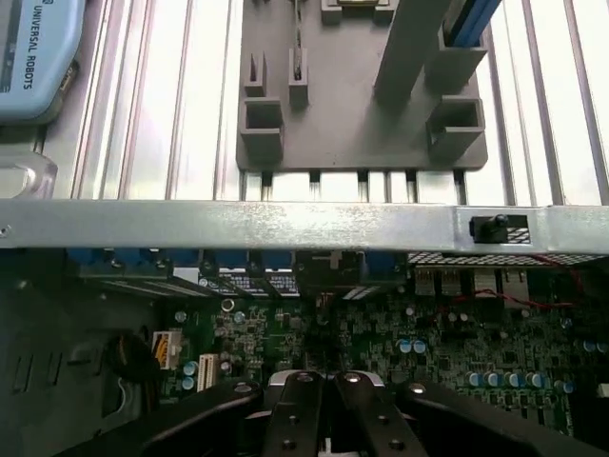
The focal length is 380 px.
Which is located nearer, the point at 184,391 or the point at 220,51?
the point at 184,391

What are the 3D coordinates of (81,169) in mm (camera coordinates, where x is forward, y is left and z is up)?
(313, 187, 53)

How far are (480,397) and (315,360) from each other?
0.367ft

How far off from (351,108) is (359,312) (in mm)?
173

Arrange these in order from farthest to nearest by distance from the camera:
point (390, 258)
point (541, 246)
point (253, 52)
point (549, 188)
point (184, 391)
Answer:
point (253, 52)
point (549, 188)
point (184, 391)
point (390, 258)
point (541, 246)

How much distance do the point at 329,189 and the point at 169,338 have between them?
164 millimetres

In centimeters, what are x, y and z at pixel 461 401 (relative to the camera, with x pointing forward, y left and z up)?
(9.4, -4.0, -4.3)

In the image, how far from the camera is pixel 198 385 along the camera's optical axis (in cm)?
24.1

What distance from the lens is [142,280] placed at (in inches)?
6.80

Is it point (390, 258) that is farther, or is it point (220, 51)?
point (220, 51)

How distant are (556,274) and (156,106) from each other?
0.346 m

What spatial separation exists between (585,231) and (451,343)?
0.506 ft

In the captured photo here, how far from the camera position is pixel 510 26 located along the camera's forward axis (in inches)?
13.68

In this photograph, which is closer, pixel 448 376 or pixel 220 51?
pixel 448 376

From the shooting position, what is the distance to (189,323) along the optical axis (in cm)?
26.2

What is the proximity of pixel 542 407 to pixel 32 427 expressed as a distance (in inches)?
11.26

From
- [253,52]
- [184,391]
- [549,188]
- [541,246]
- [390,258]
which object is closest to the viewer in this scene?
[541,246]

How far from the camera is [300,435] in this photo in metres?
0.079

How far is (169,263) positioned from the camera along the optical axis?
16.4 centimetres

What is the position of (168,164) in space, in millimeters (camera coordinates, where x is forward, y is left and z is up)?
(315, 114, 58)

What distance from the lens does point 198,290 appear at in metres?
0.224

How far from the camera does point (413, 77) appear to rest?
0.960 feet

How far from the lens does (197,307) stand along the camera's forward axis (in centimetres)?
26.5
